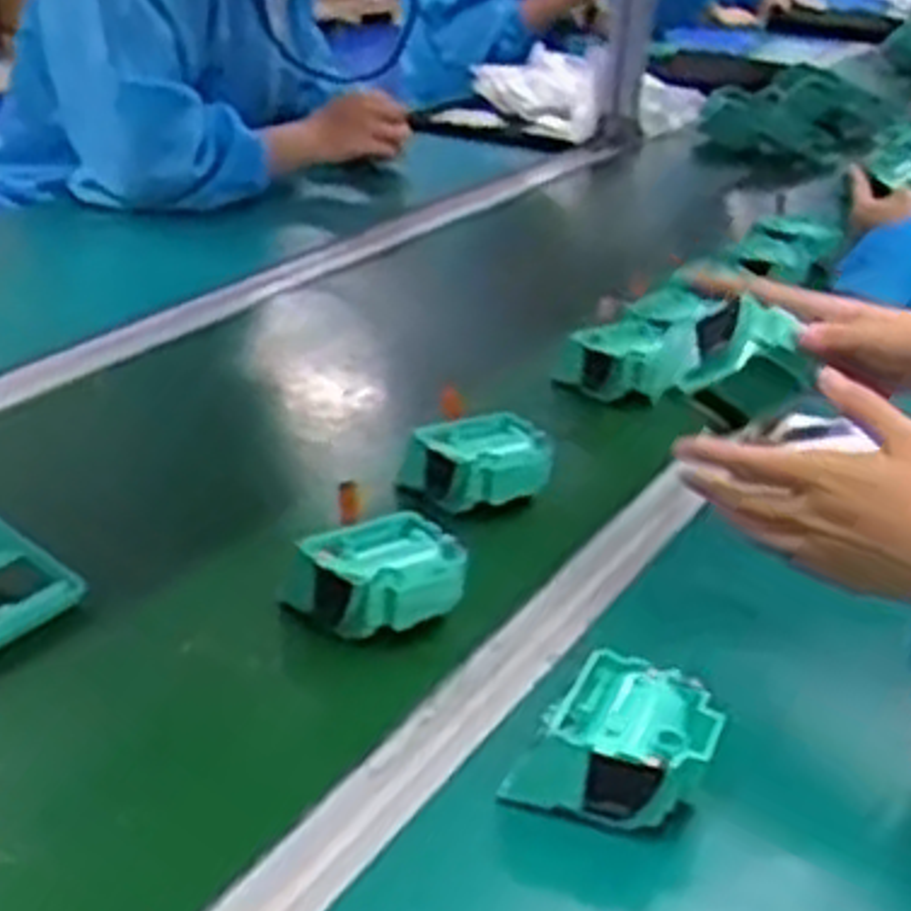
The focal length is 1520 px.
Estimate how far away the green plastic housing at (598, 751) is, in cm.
65.9
